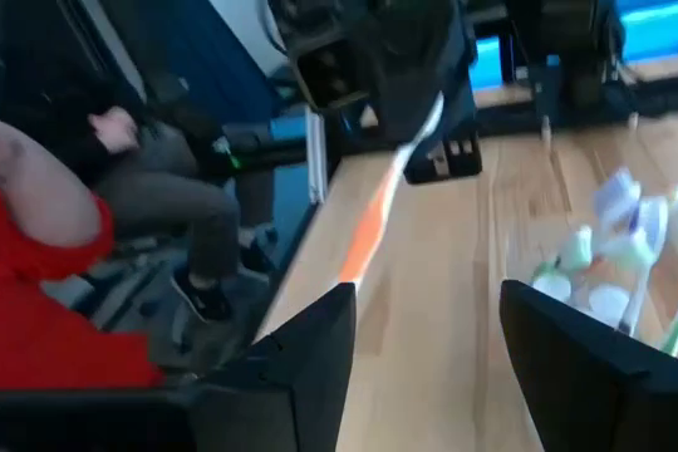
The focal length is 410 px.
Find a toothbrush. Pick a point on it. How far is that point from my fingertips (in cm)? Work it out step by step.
Where the fingertips would meet: at (435, 295), depth ~ 10.9 cm
Toothbrush: at (648, 219), depth ~ 19.3 cm
Ahead = object depth - fingertip depth = 19.3 - 10.9 = 8.4 cm
Right of the fingertips ~ 11.0 cm
Down from the fingertips ~ -2.2 cm
Distance = sqrt(ahead**2 + right**2 + down**2) = sqrt(8.4**2 + 11.0**2 + (-2.2)**2) = 14.0 cm
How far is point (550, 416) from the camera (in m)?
0.080
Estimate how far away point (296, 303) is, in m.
0.429
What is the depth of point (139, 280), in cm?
189.4
